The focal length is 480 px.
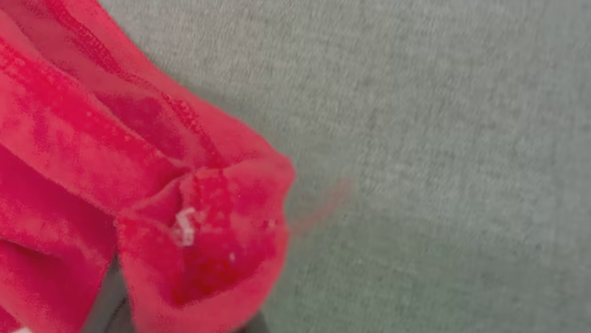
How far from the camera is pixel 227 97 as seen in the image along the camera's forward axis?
160 mm

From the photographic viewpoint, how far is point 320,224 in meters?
0.157

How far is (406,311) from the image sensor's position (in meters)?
0.157

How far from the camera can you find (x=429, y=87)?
170 millimetres

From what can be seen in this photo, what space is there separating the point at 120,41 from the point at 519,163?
13.5cm

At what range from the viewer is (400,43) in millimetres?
172

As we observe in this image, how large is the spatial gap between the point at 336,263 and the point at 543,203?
0.065 m

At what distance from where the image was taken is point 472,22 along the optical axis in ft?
0.583

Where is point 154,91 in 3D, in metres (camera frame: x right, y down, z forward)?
(-0.046, -0.024, 0.152)

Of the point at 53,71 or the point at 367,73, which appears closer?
the point at 53,71

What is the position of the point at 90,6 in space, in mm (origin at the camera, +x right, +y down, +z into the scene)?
(-73, -58, 158)

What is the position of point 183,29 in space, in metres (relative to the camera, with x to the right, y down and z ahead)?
(-0.039, -0.048, 0.163)

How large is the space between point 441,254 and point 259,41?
0.285 ft

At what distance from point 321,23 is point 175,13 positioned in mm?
51

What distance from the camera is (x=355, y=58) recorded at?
0.169 metres

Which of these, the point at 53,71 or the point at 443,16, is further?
the point at 443,16

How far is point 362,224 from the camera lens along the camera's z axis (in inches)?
6.27

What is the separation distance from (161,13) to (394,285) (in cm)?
11.7

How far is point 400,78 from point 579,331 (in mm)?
88

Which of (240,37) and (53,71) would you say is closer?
(53,71)

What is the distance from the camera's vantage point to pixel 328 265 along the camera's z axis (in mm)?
156
